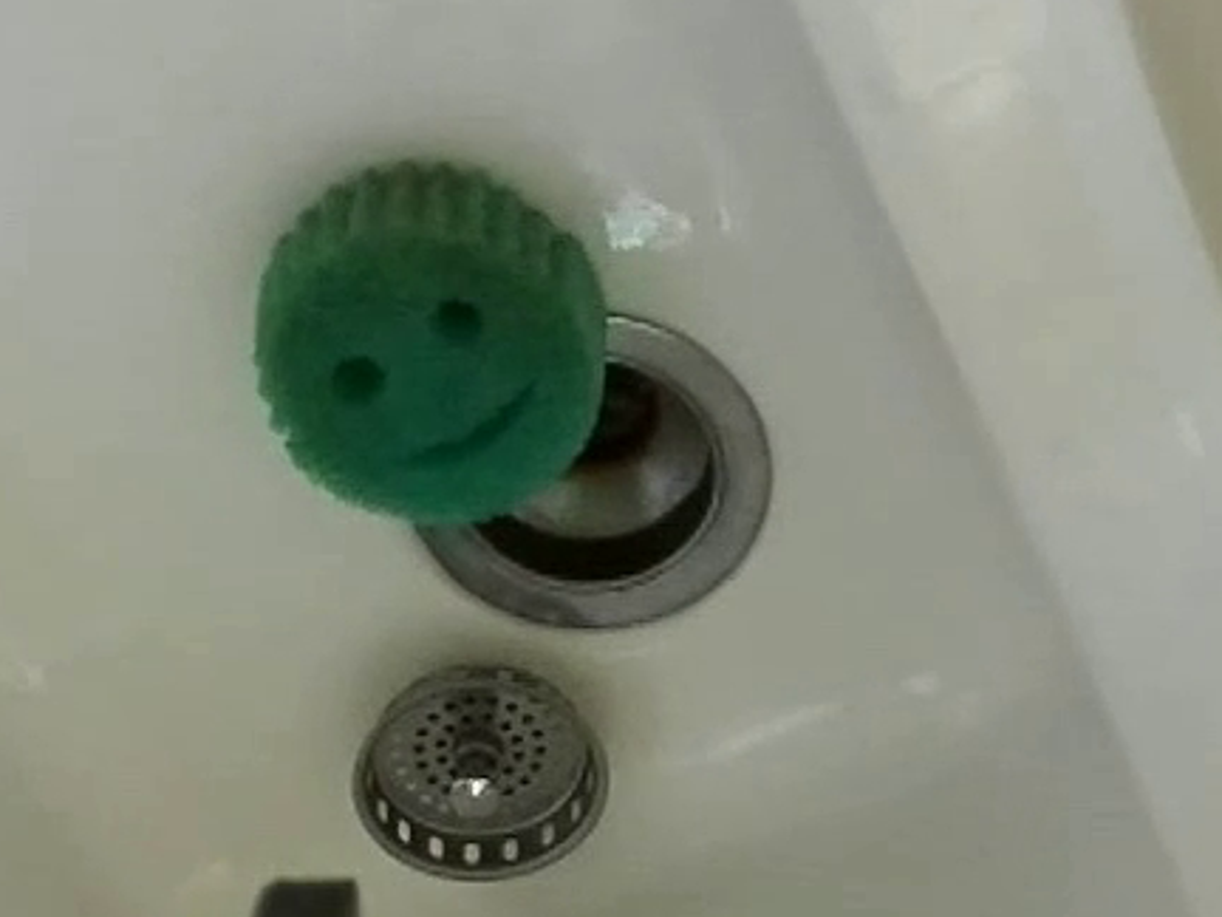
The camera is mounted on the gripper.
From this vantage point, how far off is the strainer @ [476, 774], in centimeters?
67.2cm
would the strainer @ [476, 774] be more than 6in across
No
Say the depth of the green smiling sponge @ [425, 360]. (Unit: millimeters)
574mm
